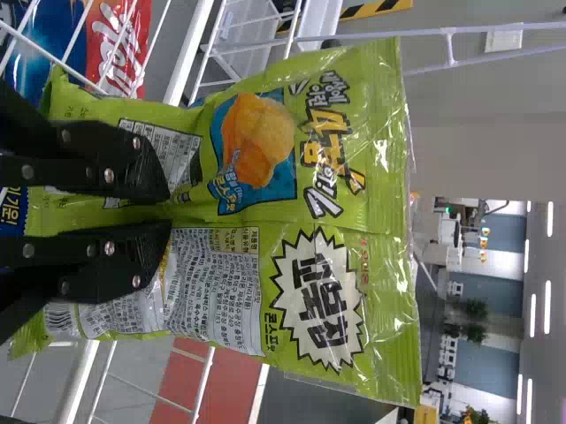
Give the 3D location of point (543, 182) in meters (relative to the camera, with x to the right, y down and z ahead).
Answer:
(1.113, -0.120, 1.497)

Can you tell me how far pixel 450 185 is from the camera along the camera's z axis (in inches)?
68.18

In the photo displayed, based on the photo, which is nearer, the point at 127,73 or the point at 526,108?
the point at 127,73

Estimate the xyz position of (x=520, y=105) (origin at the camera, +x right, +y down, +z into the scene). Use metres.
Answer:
(0.813, -0.365, 1.202)

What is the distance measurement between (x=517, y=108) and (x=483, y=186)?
538 millimetres

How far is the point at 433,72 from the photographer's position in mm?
1361

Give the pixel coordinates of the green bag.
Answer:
(301, 132)

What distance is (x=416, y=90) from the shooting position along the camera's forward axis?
4.571 ft

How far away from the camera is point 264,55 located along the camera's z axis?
1.895 metres

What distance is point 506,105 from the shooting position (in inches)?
48.18

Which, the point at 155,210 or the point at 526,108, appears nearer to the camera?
the point at 155,210

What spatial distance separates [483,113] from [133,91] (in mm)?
1333

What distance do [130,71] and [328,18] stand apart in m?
1.558

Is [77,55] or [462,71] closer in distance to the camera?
[77,55]

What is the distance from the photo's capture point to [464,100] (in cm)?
129.6

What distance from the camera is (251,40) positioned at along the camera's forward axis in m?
1.769

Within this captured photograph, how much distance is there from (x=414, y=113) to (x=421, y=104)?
0.042 meters

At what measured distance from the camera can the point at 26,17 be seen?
20.0 centimetres
